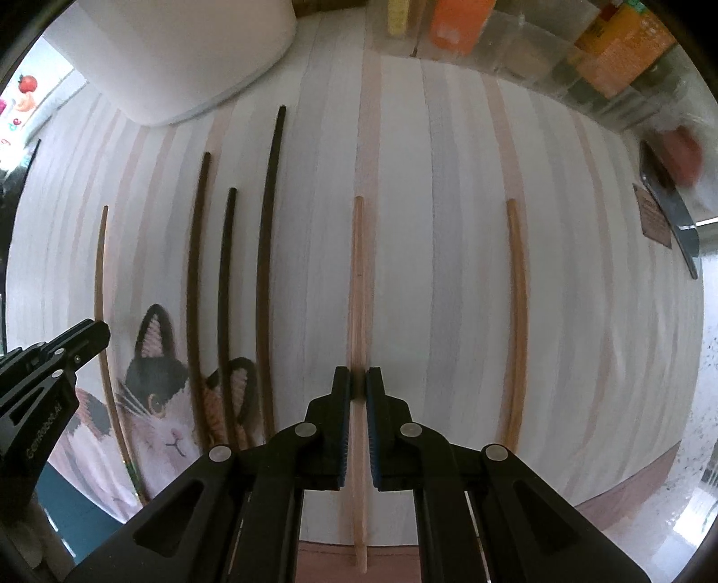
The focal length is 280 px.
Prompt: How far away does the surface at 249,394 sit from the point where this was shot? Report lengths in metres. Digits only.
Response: 0.142

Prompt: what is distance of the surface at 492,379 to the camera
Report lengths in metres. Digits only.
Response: 0.140

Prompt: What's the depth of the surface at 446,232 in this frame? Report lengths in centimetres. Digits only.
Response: 14.2

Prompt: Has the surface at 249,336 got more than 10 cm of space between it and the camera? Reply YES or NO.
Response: YES

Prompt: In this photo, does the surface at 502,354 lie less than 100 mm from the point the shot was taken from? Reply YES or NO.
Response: NO

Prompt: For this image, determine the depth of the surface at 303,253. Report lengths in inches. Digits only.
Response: 5.6

